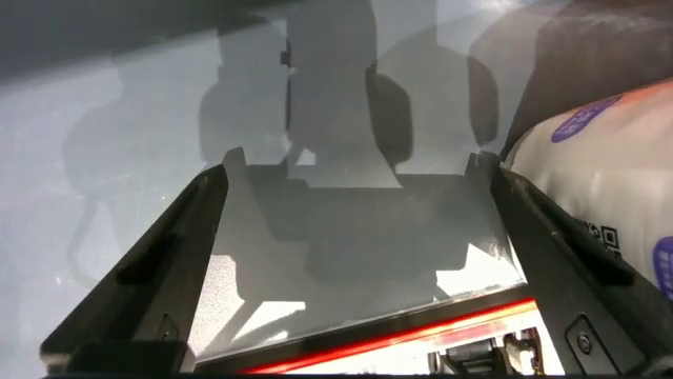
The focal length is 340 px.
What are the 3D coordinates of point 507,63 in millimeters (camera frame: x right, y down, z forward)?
(71, -55, 147)

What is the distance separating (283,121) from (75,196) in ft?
0.304

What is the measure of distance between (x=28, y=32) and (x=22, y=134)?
43mm

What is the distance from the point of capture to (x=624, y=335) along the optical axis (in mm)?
69

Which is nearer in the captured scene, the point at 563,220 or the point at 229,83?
the point at 563,220

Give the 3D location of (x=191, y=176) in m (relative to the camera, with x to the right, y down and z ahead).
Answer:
(-0.061, -0.008, 0.146)

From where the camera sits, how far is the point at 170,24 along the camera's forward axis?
147 millimetres

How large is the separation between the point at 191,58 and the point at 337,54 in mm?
61

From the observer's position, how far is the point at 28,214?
0.476 ft

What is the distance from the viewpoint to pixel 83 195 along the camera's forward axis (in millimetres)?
145

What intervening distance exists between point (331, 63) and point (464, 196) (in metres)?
0.079

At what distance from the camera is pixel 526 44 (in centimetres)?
14.6

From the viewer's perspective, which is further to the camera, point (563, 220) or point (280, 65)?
point (280, 65)

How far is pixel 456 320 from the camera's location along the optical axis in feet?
0.485

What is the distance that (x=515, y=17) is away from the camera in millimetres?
145

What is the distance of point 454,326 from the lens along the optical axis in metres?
0.148

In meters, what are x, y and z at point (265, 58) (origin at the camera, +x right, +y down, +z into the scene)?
(-0.030, -0.057, 0.147)

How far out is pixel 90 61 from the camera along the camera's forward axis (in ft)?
0.481

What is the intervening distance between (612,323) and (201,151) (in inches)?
5.63

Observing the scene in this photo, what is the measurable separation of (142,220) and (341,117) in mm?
94
